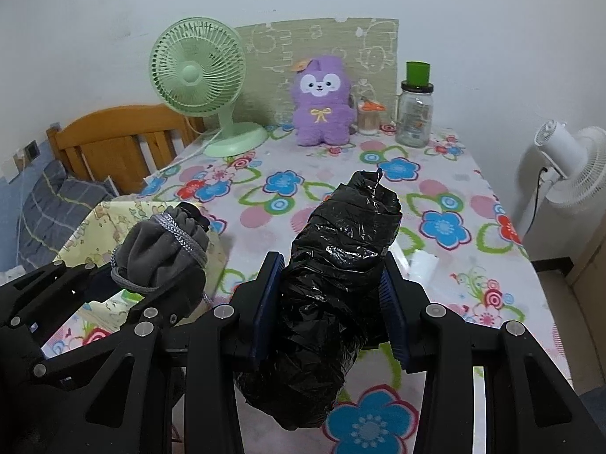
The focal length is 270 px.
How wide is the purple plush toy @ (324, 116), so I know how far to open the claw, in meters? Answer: 0.122 meters
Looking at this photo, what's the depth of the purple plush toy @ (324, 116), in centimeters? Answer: 57.7 centimeters
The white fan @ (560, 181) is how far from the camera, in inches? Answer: 21.7 inches
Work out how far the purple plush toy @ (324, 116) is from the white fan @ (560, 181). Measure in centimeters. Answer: 66.5 centimeters
